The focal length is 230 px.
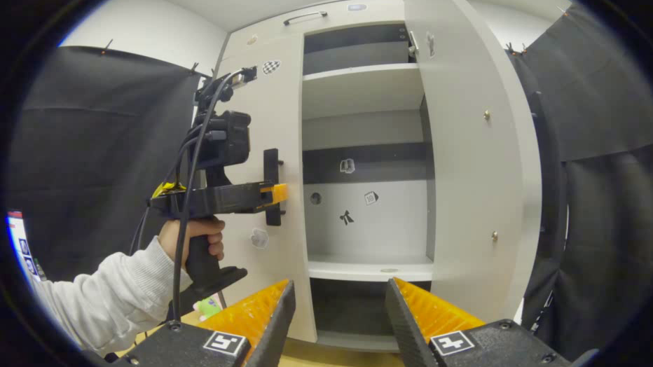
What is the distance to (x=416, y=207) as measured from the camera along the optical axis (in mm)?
518

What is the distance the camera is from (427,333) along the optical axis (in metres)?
0.07

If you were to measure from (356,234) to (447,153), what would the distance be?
386mm

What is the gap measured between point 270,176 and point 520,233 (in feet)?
0.94

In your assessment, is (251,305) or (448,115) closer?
(251,305)

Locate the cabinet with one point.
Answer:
(336, 15)

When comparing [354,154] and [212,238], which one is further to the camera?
[354,154]

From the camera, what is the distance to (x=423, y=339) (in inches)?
2.65

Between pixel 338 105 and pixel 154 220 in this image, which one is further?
pixel 154 220

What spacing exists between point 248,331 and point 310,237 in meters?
0.52

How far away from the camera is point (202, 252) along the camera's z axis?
18.8 centimetres

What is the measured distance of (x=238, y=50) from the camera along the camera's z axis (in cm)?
39.6

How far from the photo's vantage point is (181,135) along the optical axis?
37.77 inches

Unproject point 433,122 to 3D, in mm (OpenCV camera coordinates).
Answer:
(149, -99, 281)

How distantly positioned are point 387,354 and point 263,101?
2.150 ft

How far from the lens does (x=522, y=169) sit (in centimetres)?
8.0

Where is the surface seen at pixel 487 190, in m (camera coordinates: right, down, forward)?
(0.110, 0.004, 0.125)

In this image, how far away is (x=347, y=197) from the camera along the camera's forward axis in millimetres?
569
